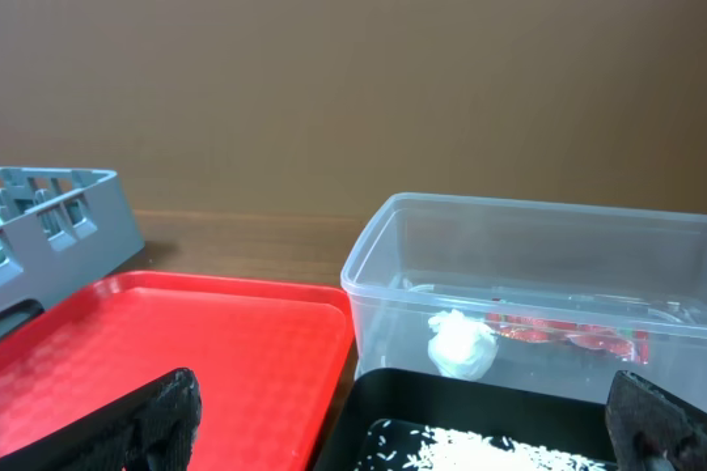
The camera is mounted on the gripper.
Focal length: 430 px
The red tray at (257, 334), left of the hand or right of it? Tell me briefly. Left!
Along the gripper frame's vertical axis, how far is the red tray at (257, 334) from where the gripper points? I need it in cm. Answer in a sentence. Go 17.5 cm down.
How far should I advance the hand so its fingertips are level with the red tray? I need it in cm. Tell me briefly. Approx. 24.5 cm.
